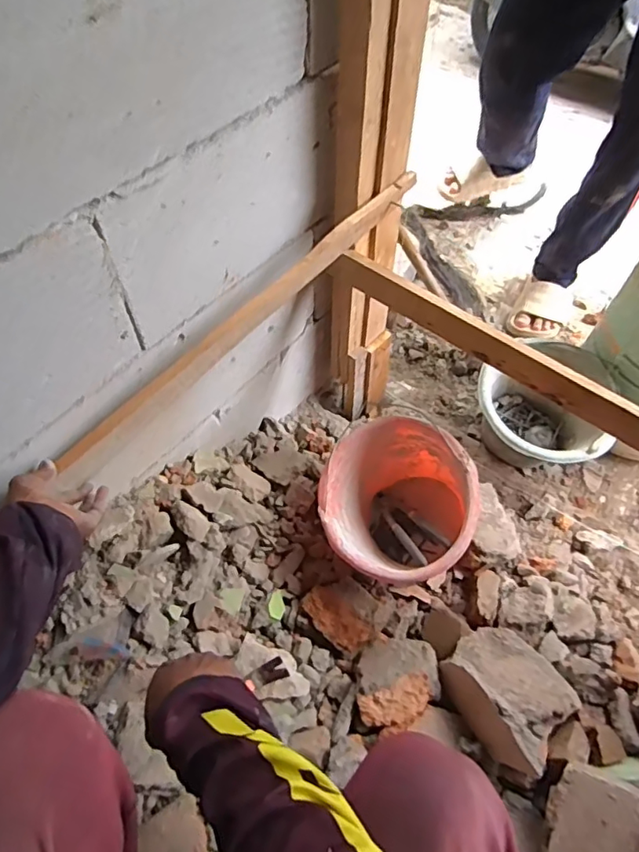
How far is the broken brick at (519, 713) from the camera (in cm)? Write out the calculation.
Opposite edges: (440, 663), (545, 767)
Actual span ≈ 20.4 cm
Span in pixels = √((545 − 440)² + (767 − 663)²) = 148 px
Focal length ≈ 550 px
Distance from the camera = focal length × actual span / span in pixels = 550 × 20.4 / 148 = 75.8 cm
